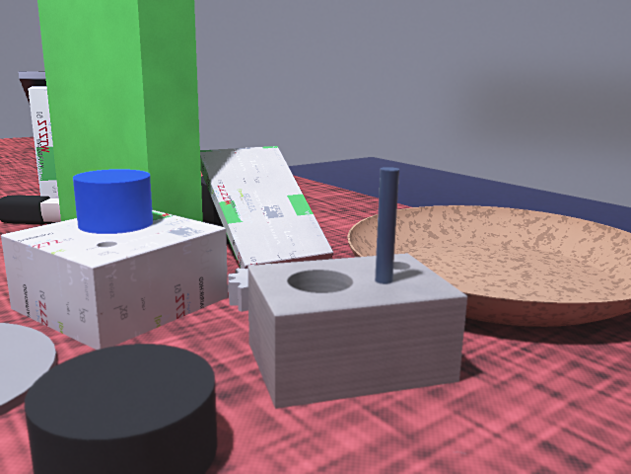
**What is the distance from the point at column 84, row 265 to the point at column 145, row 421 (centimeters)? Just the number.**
10.1

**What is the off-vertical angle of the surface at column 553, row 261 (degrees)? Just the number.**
90

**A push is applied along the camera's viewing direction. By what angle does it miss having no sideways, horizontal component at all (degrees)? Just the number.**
73

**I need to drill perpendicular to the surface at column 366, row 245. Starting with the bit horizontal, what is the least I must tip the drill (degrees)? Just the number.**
48

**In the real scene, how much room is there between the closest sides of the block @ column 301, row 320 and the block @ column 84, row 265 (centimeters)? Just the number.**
4.4

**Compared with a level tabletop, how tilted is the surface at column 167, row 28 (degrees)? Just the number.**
90

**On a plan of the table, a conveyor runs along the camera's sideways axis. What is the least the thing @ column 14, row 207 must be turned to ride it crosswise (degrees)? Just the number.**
87

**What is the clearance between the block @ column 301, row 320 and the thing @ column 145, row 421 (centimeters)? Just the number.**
2.4

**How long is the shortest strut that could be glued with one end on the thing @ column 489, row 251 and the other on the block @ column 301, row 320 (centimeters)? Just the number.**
0.4

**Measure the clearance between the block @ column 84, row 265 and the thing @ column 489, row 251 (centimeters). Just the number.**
6.7

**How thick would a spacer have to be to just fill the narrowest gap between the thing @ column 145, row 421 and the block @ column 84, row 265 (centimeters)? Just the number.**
4.6

